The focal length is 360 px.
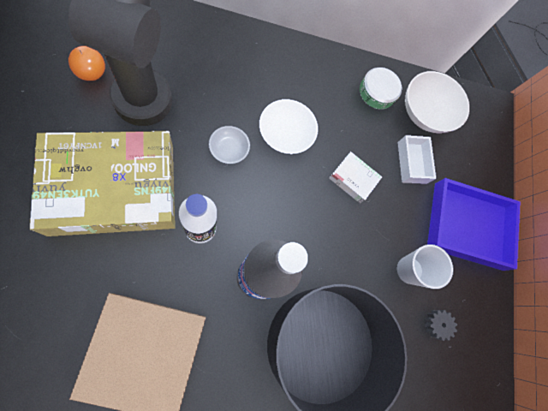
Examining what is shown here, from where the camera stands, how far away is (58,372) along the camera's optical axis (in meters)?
0.558

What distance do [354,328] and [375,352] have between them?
0.169ft

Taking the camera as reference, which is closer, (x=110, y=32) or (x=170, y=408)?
(x=110, y=32)

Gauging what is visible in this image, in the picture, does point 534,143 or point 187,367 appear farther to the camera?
point 534,143

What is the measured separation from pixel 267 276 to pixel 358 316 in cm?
30.4

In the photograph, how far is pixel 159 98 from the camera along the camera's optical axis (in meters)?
0.667

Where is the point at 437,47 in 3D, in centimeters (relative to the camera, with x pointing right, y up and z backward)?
(52.4, 50.5, -114.0)

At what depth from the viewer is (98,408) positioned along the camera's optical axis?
1.820 ft

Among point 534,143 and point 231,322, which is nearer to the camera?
point 231,322

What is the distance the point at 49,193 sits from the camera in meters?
0.565

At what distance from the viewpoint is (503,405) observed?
658 mm

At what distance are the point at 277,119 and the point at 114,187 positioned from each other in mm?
340

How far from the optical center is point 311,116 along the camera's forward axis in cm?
71.7

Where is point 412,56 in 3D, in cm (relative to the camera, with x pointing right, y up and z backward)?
(46.3, 50.1, -119.5)

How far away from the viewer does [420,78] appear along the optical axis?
2.547 ft

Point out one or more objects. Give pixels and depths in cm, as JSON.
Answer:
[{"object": "tray", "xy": [417, 159], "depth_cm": 76.1}, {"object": "bottle", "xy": [271, 269], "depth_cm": 40.4}, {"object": "cup", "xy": [426, 267], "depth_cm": 68.4}]

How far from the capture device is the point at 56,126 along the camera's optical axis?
0.657m

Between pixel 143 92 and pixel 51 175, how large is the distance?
20.2cm
